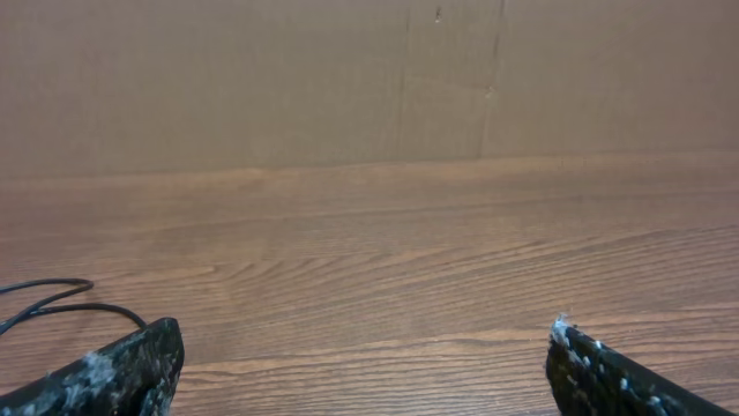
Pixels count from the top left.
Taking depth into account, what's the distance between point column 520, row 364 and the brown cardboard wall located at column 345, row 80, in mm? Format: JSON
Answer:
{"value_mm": 447}
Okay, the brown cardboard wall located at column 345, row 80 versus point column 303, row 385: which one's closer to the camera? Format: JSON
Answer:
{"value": "point column 303, row 385"}
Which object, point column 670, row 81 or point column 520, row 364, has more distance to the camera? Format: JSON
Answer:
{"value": "point column 670, row 81"}
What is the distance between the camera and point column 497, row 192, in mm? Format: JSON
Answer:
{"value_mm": 544}
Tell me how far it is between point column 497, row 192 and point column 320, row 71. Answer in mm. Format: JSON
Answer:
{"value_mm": 315}
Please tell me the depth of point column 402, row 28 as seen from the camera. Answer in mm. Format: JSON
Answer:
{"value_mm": 544}
